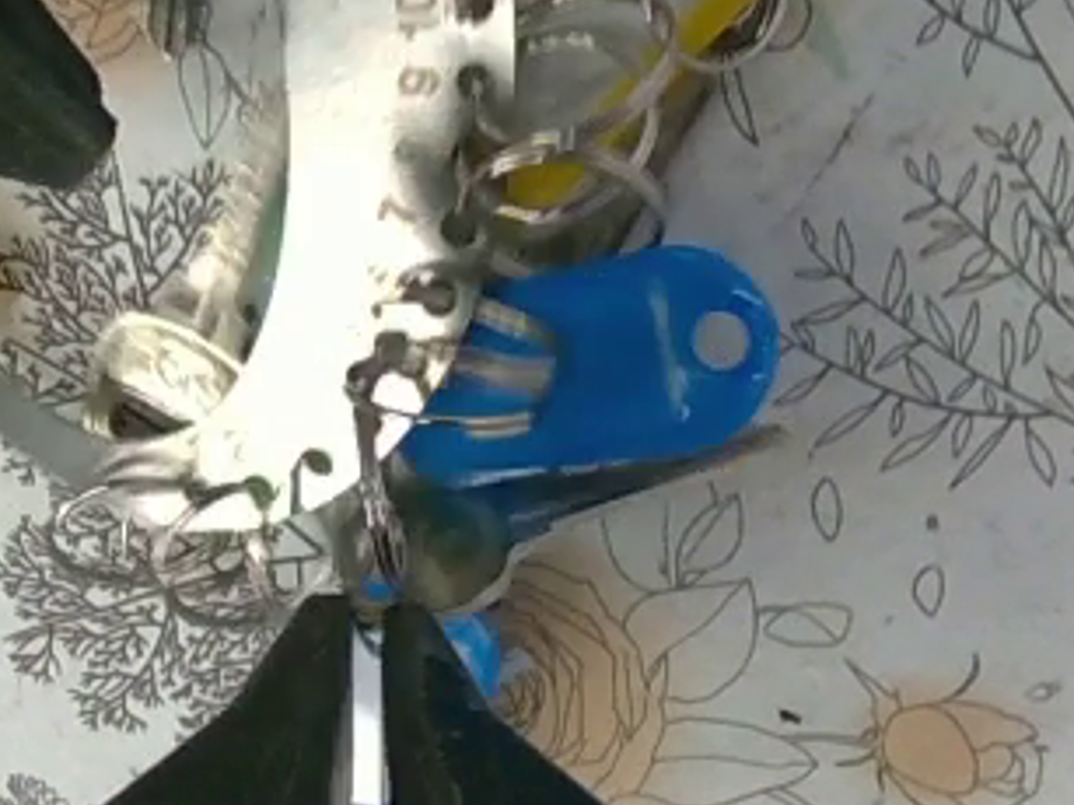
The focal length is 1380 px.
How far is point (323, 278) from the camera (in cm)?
15.3
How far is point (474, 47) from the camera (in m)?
0.145
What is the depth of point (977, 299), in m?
0.152
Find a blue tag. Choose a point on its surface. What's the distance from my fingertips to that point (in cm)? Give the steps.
Where the fingertips would meet: at (366, 631), depth ≈ 14.9 cm
Blue tag: at (666, 337), depth ≈ 14.6 cm
Ahead = object depth − fingertip depth = 14.6 − 14.9 = -0.3 cm
Right of the fingertips ≈ 3.2 cm
Down from the fingertips ≈ -3.2 cm
Distance = √(ahead² + right² + down²) = √((-0.3)² + 3.2² + (-3.2)²) = 4.5 cm
